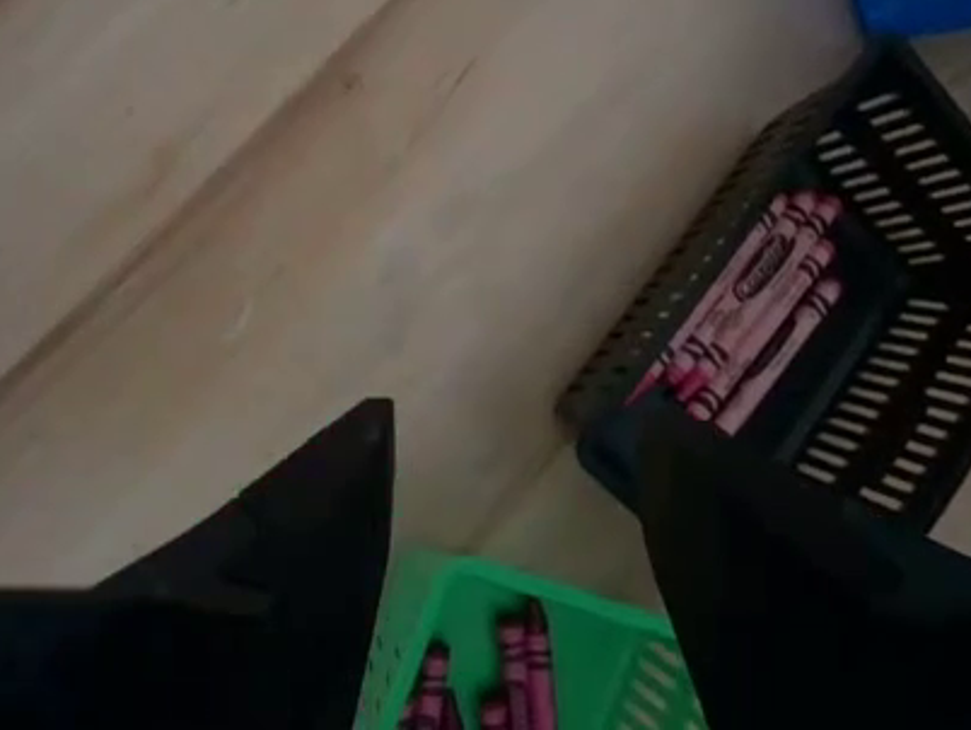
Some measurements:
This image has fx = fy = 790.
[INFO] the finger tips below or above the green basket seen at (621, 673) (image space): above
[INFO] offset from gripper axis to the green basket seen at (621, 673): right 4.8 cm, down 15.1 cm
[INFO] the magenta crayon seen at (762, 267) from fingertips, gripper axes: right 9.6 cm, down 2.4 cm, forward 15.8 cm
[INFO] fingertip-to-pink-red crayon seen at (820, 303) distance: 20.5 cm
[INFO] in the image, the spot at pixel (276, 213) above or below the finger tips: above
